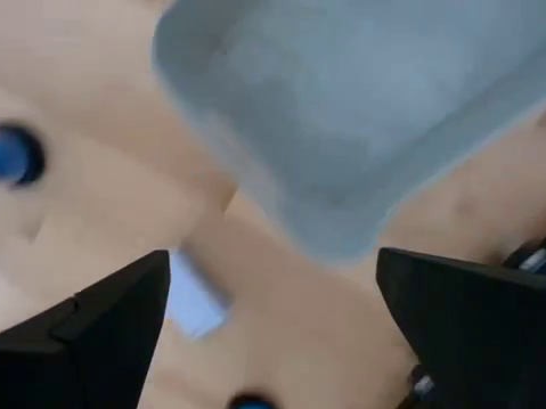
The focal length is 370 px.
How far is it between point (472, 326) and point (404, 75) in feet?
0.603

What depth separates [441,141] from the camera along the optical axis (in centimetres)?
22.8

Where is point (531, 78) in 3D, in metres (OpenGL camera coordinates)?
(0.138, 0.068, -0.208)

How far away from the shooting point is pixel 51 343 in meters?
0.054

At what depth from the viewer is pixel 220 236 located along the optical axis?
25.9 centimetres

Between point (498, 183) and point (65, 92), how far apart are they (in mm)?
285

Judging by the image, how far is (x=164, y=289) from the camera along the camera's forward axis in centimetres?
10.1

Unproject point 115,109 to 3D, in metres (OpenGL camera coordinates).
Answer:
(-0.104, 0.062, -0.236)

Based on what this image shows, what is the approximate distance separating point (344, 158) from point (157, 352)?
20.8cm

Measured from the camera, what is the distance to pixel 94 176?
249 millimetres

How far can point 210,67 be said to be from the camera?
224 millimetres

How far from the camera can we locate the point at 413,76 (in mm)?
223

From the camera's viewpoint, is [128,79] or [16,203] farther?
[16,203]

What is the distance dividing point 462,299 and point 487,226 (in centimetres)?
20.3

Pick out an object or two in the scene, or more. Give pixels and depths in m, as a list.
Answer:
- tub (381, 103): 0.228 m

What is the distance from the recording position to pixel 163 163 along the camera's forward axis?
245mm

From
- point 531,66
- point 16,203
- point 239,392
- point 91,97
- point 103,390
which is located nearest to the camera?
point 103,390

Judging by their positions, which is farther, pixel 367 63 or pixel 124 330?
pixel 367 63
